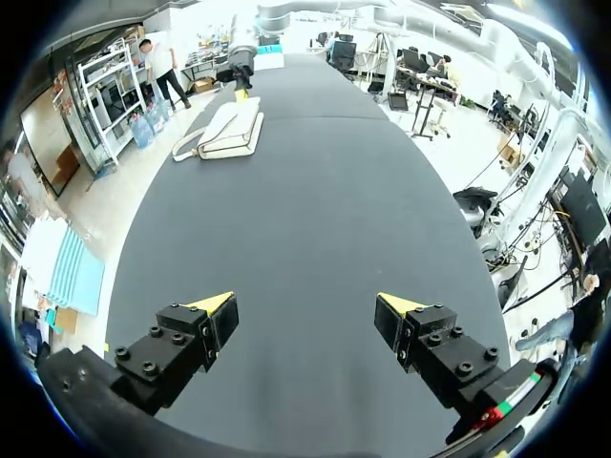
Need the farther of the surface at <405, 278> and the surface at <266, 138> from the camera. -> the surface at <266, 138>
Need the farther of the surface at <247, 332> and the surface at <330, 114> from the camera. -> the surface at <330, 114>
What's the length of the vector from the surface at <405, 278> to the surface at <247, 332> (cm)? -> ~22.6 centimeters
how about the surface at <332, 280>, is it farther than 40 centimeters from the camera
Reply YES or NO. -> NO
